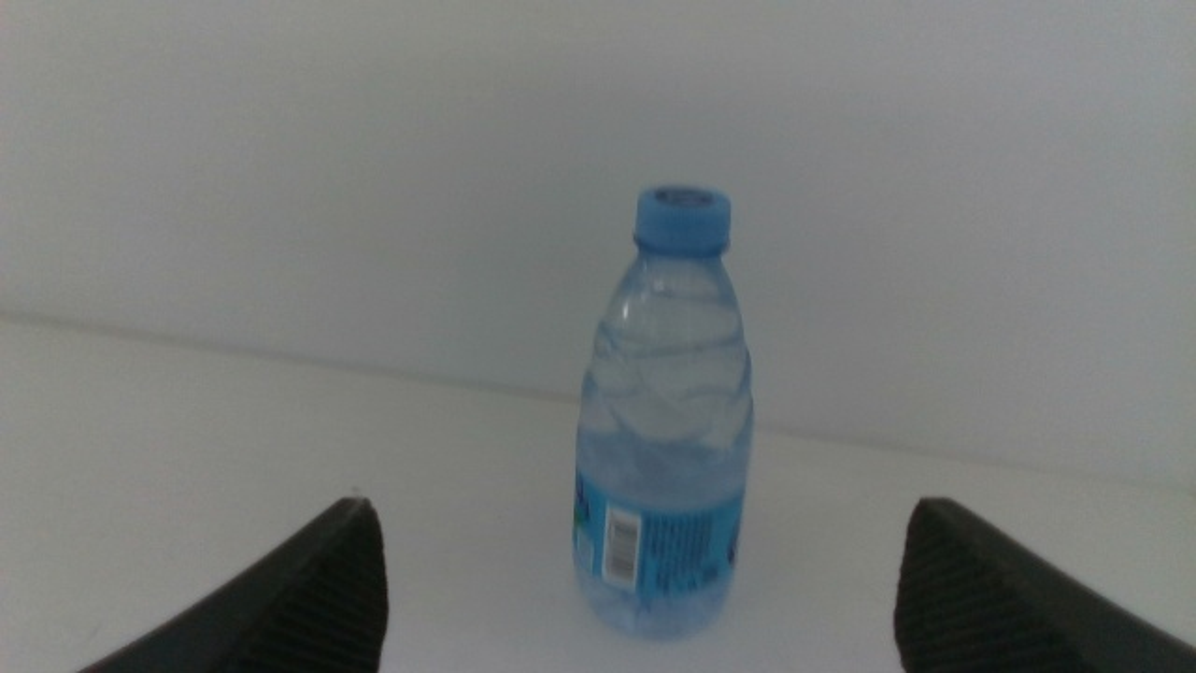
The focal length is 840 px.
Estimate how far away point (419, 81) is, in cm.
43.5
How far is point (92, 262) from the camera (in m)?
0.531
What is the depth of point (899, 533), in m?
0.392
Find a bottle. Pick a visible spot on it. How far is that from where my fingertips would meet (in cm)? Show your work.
Where the fingertips would meet: at (644, 561), depth ≈ 11.9 cm
Bottle: at (679, 283), depth ≈ 27.8 cm
Forward = object depth - fingertip depth = 27.8 - 11.9 = 15.9 cm
Right of the fingertips ≈ 2.0 cm
Down from the fingertips ≈ -4.9 cm
Distance = √(forward² + right² + down²) = √(15.9² + 2.0² + (-4.9)²) = 16.8 cm
